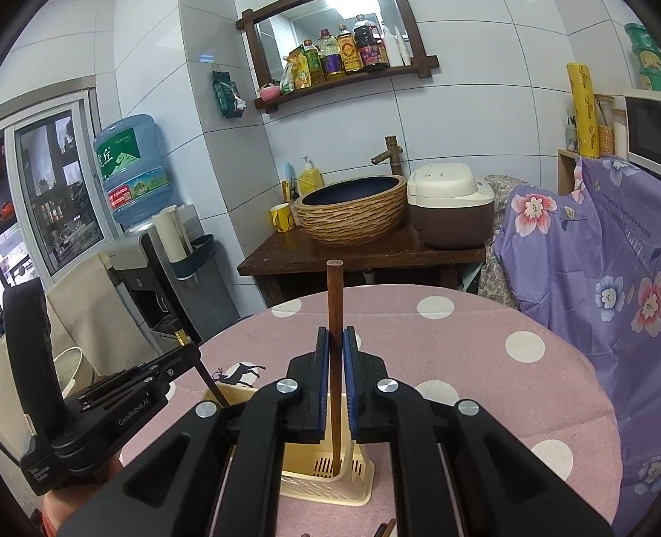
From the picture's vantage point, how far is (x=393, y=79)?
31.45 inches

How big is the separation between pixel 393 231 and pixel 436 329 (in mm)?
443

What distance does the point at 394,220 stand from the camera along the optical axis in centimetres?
75.0

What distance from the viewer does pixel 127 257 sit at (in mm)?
711

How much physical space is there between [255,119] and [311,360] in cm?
116.6

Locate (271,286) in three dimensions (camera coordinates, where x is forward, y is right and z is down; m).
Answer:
(0.904, -0.208, 0.062)

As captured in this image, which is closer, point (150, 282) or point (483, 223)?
point (483, 223)

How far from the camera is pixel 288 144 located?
106.4 cm

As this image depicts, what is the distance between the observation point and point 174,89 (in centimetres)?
64.4

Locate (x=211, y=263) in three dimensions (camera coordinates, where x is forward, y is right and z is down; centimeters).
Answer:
(96.7, -47.5, -1.9)

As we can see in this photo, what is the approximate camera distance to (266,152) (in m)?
1.068

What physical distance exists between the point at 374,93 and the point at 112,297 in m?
1.336

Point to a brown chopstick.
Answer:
(335, 356)

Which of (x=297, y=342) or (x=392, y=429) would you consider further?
(x=297, y=342)

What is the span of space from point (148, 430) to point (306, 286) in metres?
0.764

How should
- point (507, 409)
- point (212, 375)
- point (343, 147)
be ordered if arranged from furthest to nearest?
point (343, 147) > point (212, 375) > point (507, 409)

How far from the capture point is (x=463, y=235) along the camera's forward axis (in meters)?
0.581

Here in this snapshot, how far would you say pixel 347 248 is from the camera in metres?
0.778
